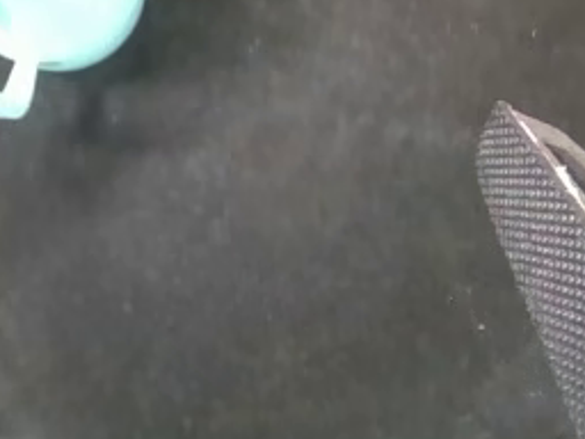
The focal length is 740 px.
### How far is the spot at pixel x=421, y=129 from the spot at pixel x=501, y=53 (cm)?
3.9cm

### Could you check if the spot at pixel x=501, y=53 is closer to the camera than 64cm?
yes

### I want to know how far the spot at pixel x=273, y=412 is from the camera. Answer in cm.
25.0cm

